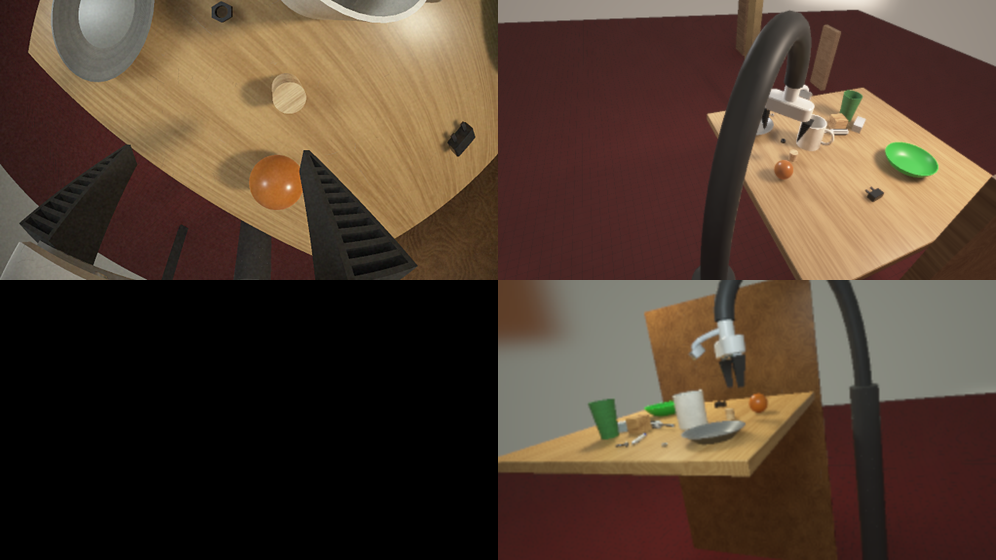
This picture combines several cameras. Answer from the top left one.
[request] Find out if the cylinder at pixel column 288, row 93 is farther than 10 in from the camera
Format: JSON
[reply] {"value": false}
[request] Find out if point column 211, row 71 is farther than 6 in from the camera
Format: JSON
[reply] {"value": true}
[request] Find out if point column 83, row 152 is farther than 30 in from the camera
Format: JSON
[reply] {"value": true}
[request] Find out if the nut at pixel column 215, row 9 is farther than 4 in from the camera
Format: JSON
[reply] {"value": true}
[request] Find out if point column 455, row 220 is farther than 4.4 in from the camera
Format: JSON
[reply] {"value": true}
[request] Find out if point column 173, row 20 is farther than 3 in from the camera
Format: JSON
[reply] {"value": true}
